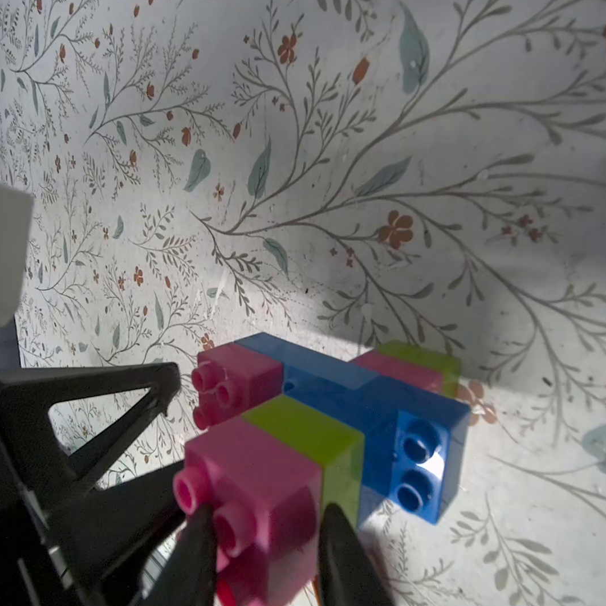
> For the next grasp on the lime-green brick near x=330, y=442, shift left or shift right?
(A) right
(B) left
(A)
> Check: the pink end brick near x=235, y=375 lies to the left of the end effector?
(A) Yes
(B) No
(A)
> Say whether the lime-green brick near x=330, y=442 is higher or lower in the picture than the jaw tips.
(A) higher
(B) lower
(A)
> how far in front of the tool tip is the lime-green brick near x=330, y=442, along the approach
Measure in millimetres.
14 millimetres.
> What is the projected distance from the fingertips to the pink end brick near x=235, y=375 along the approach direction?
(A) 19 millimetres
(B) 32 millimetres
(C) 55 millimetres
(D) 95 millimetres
(C)
